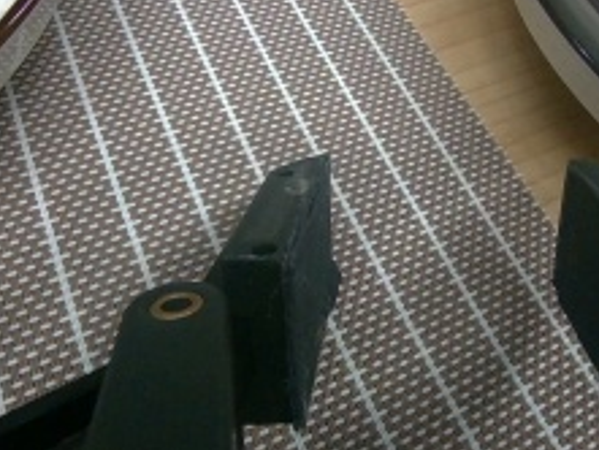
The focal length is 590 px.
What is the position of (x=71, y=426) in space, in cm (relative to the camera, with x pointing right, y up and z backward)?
(-2.3, -2.1, -6.7)

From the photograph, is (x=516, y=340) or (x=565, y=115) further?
(x=565, y=115)

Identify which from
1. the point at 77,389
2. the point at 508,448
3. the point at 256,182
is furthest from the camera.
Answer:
the point at 256,182

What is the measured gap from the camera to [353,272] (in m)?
0.110

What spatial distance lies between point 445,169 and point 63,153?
7.6 cm

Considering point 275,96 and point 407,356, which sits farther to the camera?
point 275,96

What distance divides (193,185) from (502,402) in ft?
0.229

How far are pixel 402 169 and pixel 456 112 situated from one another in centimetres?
2.1

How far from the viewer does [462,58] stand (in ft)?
0.449

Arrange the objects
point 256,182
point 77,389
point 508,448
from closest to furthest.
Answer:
1. point 77,389
2. point 508,448
3. point 256,182

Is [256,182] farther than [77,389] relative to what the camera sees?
Yes

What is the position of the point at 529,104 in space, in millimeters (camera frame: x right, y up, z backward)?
(54, 28, -131)

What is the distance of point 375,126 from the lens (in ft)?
0.414

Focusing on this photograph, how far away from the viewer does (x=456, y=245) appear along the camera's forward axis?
0.372ft

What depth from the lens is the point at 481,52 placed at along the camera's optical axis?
0.453ft

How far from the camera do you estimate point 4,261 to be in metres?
0.110

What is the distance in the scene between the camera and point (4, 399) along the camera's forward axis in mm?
99

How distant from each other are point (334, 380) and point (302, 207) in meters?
0.035

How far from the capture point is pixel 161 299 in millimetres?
70

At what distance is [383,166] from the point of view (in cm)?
12.1

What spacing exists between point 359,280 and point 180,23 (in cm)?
7.4

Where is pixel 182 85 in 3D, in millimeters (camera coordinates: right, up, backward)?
(-24, 30, -129)

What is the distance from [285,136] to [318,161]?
1.04 inches
